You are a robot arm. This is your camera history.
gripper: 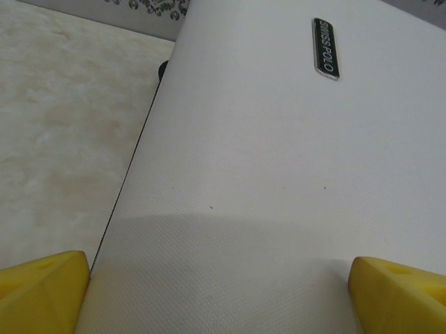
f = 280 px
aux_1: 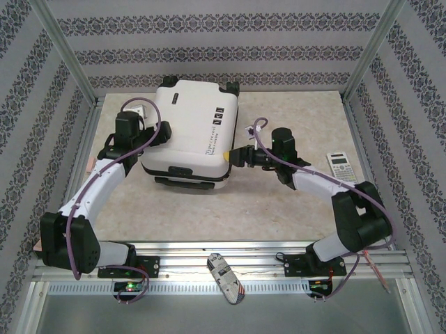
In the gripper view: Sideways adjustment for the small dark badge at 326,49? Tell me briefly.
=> 2.3 inches to the right, roughly.
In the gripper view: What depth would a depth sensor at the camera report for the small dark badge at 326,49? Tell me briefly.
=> It's about 6.0 inches away.
